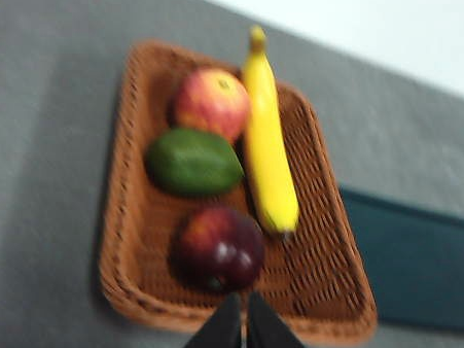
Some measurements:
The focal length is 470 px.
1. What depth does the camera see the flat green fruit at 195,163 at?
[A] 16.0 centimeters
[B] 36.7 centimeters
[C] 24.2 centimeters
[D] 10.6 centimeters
B
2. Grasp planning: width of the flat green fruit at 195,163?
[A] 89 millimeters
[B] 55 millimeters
B
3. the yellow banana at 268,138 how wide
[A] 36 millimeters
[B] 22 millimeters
A
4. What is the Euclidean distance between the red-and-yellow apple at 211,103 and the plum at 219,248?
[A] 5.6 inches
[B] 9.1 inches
A
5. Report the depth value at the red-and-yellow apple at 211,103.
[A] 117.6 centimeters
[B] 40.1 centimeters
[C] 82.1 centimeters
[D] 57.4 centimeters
B
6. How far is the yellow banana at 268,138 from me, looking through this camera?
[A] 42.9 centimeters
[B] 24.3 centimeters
A
